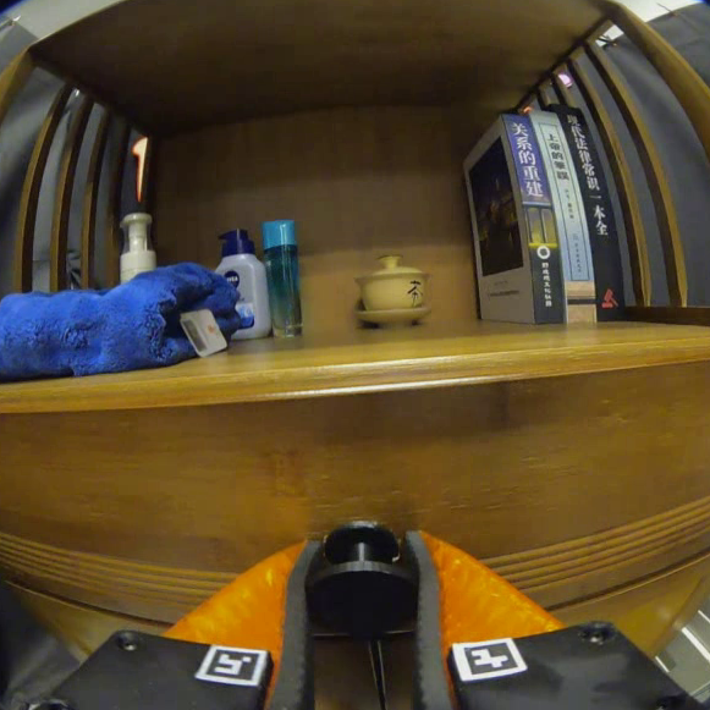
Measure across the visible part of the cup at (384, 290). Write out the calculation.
True size ≈ 7.5 cm
Opposite edges: (359, 290), (428, 290)
Size in pixels = 428 - 359 = 69 px
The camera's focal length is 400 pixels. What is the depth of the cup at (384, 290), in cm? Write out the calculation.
Distance from the camera = focal length * true size / size in pixels = 400 * 7.5 / 69 = 43.5 cm
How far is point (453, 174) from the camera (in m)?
0.468
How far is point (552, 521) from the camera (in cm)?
14.9
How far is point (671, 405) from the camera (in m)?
0.143
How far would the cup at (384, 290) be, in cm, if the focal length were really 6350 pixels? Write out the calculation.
Distance from the camera = focal length * true size / size in pixels = 6350 * 7.5 / 69 = 690.2 cm
